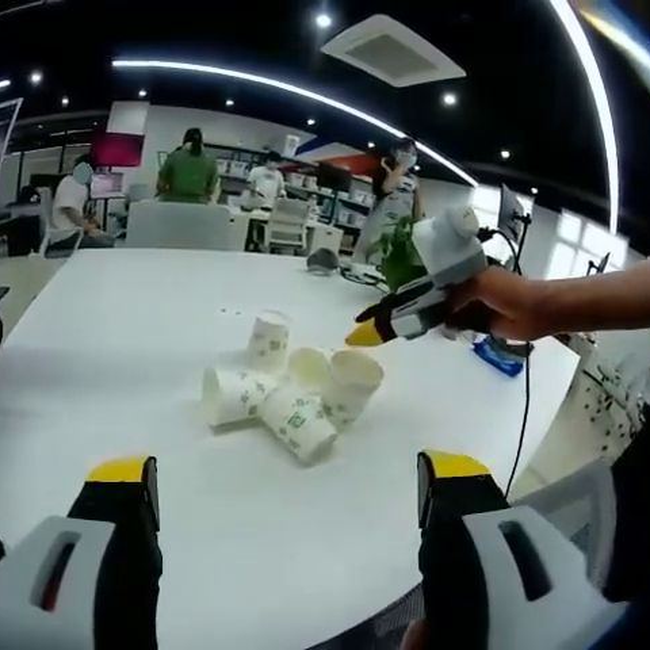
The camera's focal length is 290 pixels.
Prompt: Based on the image, is the cup more than 4cm across?
A: Yes B: No
Response: A

Prompt: Where is the green plant relative to the cup in the image, left or right?
A: left B: right
Response: B

Prompt: If the robot picked up the green plant and set it down at the cup, would the object move farther from the camera or closer to the camera?
A: farther B: closer
Response: B

Prompt: Which direction in the image, down or up, should the green plant be moved toward the cup?
A: up B: down
Response: B

